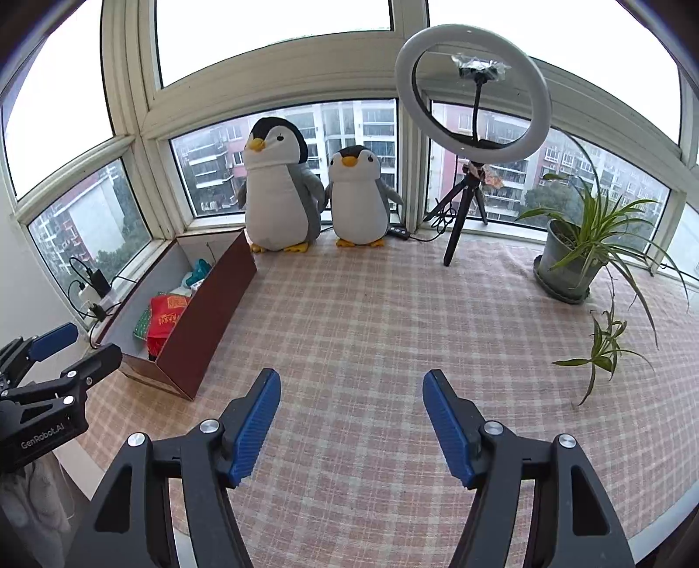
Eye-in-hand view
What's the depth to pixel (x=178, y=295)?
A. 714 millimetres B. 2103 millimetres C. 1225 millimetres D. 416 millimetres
D
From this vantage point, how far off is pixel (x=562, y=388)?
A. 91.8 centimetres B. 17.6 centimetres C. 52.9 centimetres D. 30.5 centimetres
D
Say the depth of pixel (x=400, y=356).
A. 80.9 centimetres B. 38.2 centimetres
B
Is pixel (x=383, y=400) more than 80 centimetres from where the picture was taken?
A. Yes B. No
B
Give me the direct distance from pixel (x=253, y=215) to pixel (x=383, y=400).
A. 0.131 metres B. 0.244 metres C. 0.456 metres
C
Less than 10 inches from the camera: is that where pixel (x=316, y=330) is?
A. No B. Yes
A
